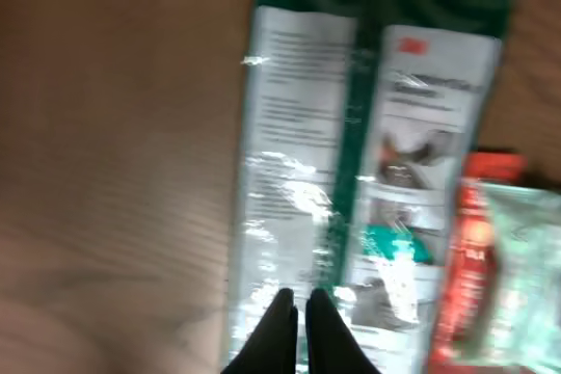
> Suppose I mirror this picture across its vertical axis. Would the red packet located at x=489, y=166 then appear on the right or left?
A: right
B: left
B
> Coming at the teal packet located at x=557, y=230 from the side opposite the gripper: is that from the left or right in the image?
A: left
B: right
B
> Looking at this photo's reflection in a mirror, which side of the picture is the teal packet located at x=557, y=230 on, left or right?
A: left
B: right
A
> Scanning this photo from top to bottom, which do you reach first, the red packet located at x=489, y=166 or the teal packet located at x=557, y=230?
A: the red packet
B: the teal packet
A
